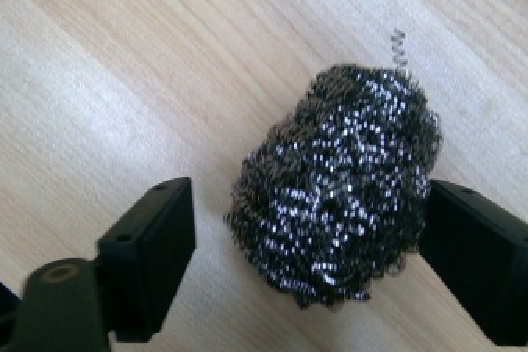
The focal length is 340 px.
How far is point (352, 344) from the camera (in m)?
0.133
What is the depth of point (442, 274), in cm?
8.8
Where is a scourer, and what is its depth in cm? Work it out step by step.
Position in the image: (324, 218)
Endpoints: (266, 279), (424, 98)
Span in pixels = √((424 - 266)² + (279 - 98)²) = 240 px
Physical span ≈ 6.1 cm
Depth = focal length · physical span / span in pixels = 340 · 6.1 / 240 = 8.6 cm
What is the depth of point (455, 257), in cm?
8.2
